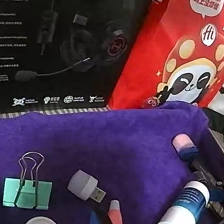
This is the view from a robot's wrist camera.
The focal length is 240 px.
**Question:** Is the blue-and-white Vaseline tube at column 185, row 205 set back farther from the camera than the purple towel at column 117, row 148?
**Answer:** nope

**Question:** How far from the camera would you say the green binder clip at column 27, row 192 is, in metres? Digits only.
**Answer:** 0.180

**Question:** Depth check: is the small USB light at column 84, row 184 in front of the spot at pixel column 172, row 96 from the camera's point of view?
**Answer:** yep

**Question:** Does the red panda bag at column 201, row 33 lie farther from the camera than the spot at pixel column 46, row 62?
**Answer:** yep

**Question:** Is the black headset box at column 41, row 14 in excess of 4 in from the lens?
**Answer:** yep

